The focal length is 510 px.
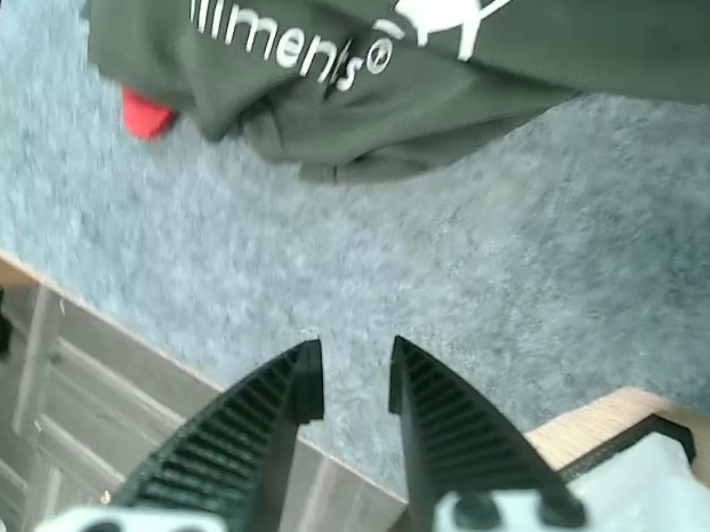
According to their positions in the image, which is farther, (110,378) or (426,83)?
(110,378)

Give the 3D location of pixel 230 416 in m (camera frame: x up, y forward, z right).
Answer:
(-0.029, 0.100, -0.024)

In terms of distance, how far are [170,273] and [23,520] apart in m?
1.493

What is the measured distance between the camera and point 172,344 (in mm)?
290

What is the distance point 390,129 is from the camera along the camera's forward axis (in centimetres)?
20.7

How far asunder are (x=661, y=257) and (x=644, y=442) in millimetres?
68

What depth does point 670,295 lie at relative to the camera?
0.188 m

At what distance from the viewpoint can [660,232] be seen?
0.189m

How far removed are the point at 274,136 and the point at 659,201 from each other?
15.9cm

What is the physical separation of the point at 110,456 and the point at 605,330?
127.8 centimetres

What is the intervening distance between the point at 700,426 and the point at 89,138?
33.8 cm

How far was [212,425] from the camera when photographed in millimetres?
97

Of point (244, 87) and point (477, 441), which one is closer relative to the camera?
point (477, 441)

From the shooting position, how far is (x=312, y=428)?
0.255 meters

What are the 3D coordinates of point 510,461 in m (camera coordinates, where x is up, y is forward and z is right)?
(-0.033, 0.086, 0.026)

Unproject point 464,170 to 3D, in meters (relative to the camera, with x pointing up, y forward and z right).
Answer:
(0.040, 0.218, 0.046)

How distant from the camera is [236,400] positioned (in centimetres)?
10.5

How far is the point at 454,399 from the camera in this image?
10.6cm

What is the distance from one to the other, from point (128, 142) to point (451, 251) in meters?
0.199

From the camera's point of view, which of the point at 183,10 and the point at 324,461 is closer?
the point at 183,10

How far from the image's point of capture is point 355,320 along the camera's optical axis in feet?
0.794

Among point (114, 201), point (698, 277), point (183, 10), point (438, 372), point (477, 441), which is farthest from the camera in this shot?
point (114, 201)

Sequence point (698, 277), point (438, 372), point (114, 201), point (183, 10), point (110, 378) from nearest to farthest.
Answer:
1. point (438, 372)
2. point (698, 277)
3. point (183, 10)
4. point (114, 201)
5. point (110, 378)
